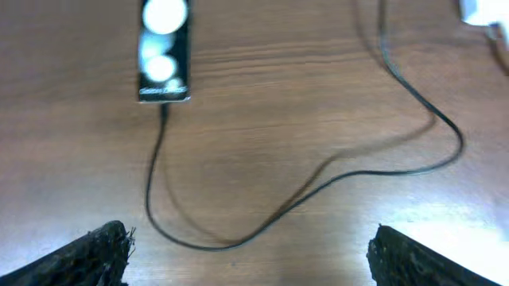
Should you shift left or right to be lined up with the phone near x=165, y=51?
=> left
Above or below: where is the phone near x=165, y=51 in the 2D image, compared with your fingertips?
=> above
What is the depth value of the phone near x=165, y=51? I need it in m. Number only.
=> 0.339
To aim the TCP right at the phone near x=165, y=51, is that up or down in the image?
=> up
